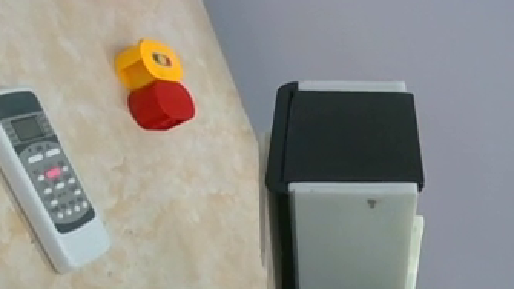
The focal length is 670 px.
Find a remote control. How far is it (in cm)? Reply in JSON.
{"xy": [26, 148], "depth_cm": 45.7}
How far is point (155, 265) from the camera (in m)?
0.57
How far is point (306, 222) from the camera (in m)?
0.10
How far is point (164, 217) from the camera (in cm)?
60.6
